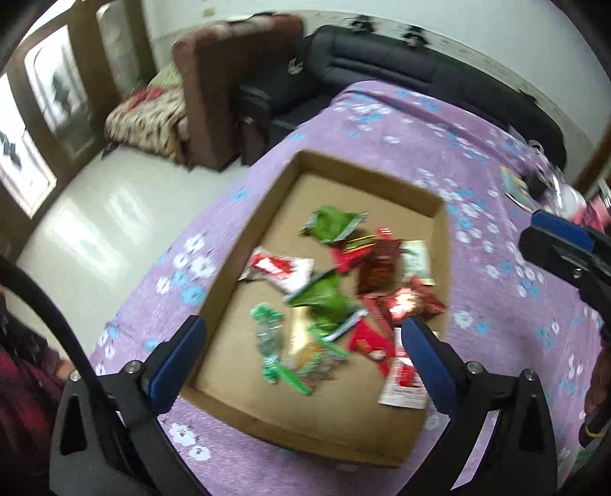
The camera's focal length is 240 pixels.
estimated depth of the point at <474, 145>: 39.9 cm
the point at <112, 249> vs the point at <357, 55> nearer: The point at <357, 55>
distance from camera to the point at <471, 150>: 39.1 cm
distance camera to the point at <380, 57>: 94.7 cm
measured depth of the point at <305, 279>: 20.7 cm
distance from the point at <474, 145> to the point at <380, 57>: 102.7 cm
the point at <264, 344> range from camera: 18.4 cm
